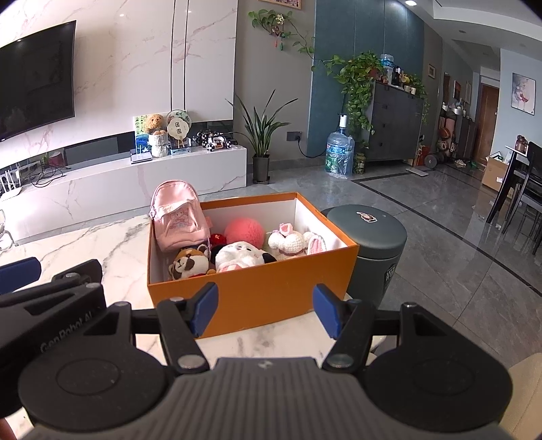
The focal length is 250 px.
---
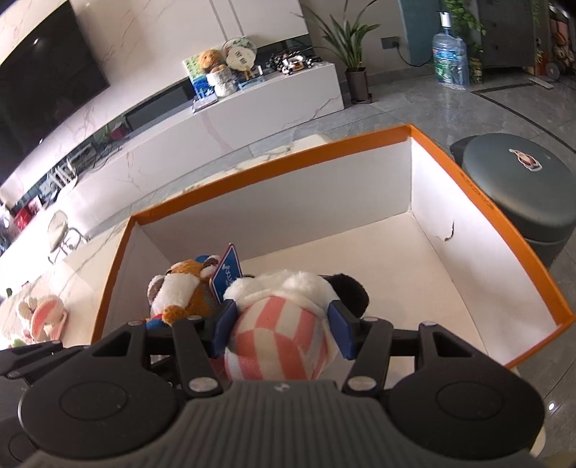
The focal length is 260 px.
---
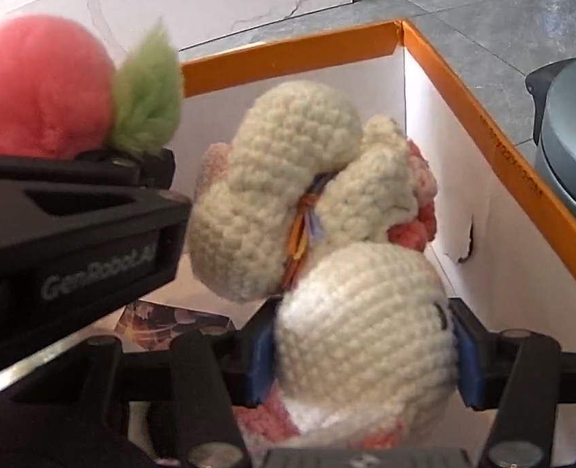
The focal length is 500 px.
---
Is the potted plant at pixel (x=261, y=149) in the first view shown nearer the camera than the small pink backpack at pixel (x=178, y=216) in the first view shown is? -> No.
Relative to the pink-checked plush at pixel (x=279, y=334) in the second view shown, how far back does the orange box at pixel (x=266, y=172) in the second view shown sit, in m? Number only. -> 0.136
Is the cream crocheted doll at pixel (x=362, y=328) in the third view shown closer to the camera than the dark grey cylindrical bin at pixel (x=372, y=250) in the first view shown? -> Yes.
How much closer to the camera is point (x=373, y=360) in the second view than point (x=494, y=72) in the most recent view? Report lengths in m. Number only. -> 1.088
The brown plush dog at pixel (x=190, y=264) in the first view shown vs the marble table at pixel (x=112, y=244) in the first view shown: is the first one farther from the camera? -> No.
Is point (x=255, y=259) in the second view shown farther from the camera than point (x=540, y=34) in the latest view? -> No.
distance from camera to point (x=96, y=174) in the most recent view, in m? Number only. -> 0.127
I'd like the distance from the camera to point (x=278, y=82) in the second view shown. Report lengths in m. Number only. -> 1.290
